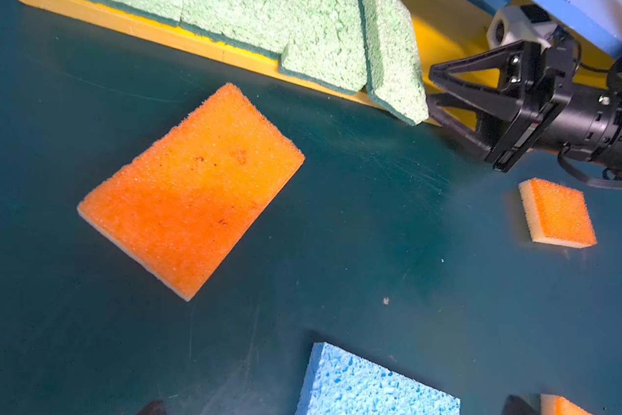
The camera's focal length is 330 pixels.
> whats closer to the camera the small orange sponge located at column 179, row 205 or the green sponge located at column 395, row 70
small orange sponge
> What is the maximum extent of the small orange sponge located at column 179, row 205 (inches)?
4.3
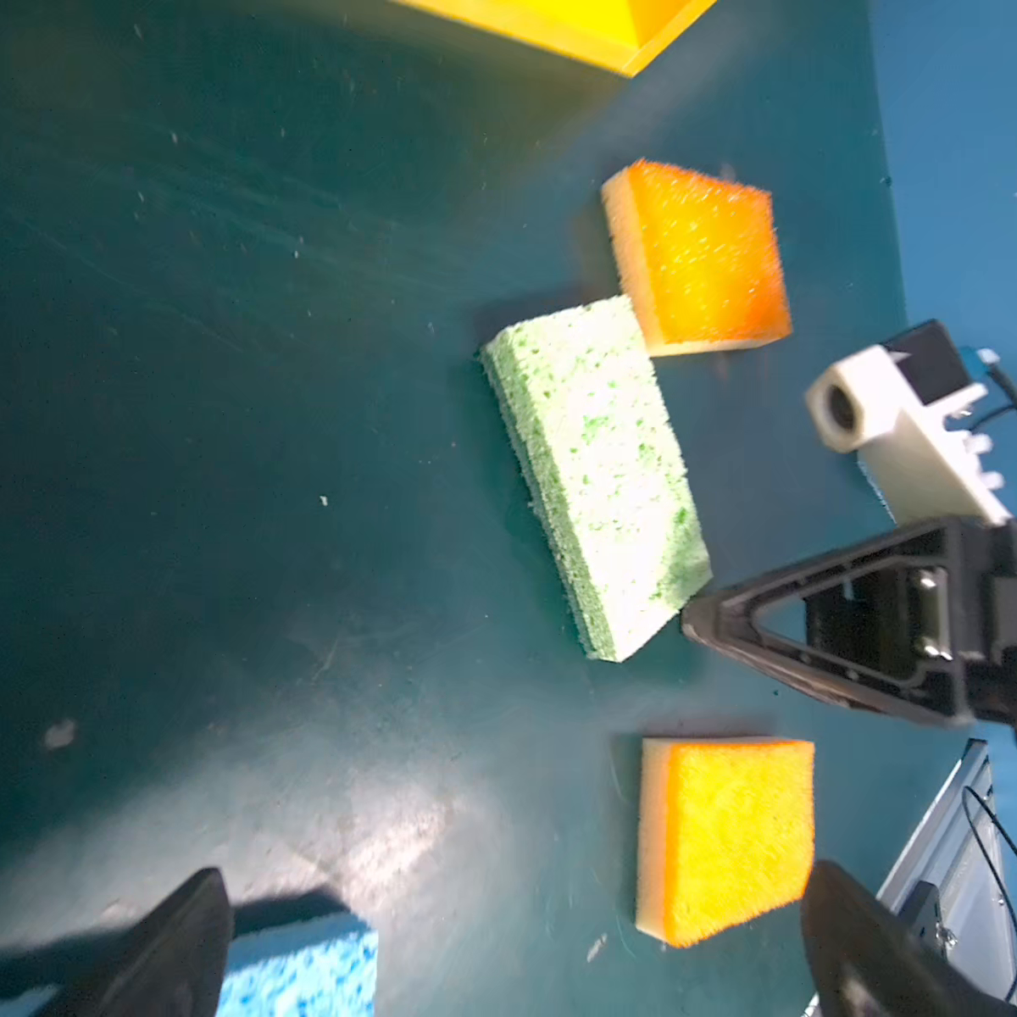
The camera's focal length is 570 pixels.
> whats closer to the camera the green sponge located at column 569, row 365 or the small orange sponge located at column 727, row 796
green sponge
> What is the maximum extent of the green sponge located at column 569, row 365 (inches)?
4.5
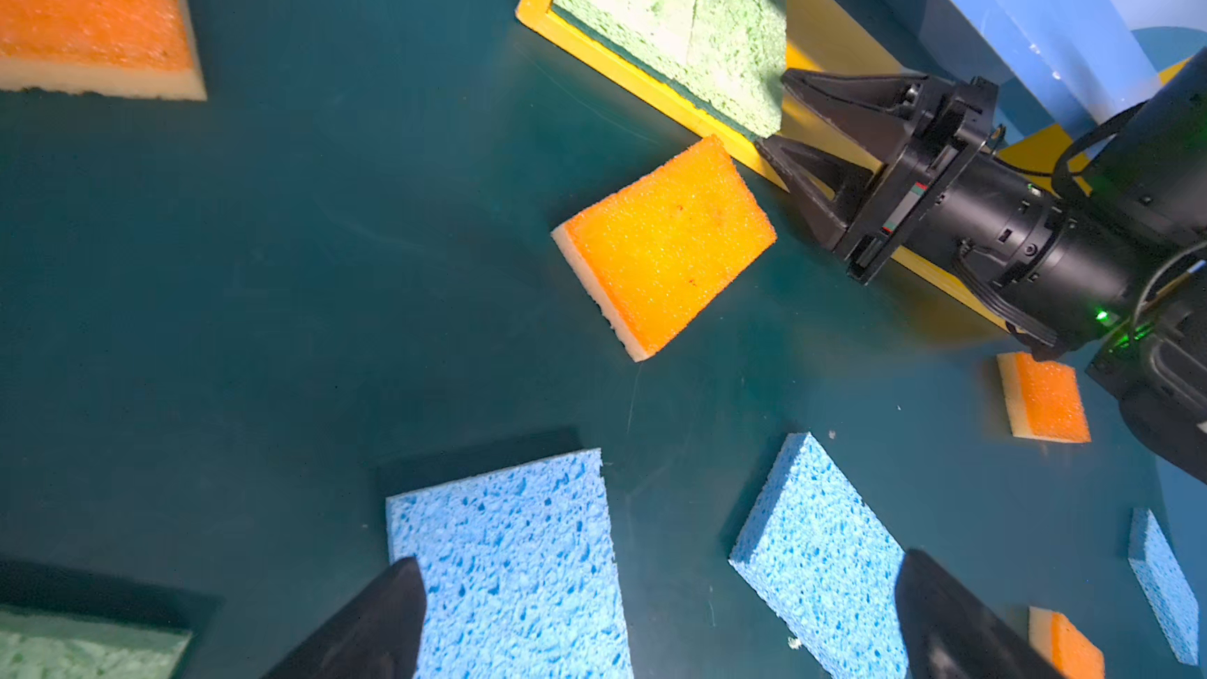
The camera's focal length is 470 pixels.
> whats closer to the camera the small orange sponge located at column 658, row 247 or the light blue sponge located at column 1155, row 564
small orange sponge
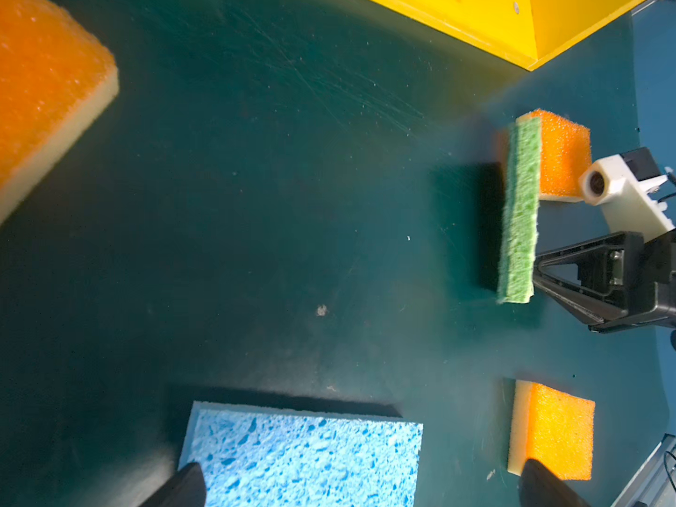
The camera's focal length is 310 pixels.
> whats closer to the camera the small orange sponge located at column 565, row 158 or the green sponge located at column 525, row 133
green sponge
